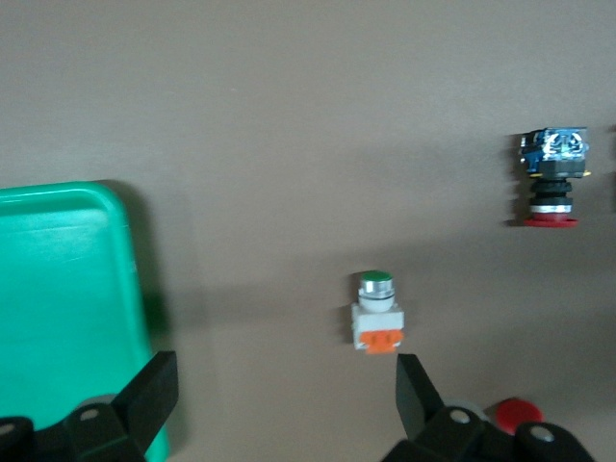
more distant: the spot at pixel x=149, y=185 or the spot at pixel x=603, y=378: the spot at pixel x=603, y=378
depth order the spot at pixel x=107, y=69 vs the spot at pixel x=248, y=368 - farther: the spot at pixel x=248, y=368
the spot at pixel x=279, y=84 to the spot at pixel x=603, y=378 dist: 0.399 m
